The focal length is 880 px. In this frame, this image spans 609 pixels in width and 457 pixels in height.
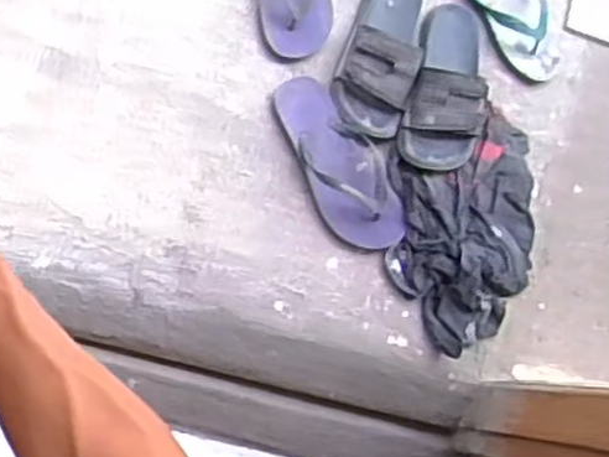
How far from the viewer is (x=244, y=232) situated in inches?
46.69

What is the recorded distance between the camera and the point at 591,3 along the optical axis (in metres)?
1.38

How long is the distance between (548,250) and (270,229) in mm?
398

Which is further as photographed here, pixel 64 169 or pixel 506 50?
pixel 506 50

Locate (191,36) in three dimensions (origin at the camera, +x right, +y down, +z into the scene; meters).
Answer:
(-0.159, -0.267, 1.225)

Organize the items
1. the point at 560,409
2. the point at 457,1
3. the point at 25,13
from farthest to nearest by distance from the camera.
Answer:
the point at 457,1 → the point at 25,13 → the point at 560,409

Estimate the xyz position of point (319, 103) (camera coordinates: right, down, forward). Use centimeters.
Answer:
(1.9, -17.3, 123.8)

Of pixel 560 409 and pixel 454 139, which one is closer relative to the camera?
pixel 560 409

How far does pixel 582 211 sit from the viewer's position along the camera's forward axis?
51.36 inches

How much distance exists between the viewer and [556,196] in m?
1.30

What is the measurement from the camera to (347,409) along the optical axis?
1.25 metres

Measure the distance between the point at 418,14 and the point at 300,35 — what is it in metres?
0.18

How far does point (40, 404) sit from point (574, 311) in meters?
0.96

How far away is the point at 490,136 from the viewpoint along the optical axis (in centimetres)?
128.1

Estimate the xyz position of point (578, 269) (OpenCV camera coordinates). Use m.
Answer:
(0.376, 0.058, 1.278)

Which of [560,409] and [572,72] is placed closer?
[560,409]

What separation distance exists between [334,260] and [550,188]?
1.103ft

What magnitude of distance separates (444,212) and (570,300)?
21.1 centimetres

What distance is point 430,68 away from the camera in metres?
1.25

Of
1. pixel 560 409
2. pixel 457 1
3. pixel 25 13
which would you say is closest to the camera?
pixel 560 409

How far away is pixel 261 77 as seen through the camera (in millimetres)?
1237

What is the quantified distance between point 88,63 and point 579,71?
2.330 feet

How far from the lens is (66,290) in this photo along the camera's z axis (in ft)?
3.71
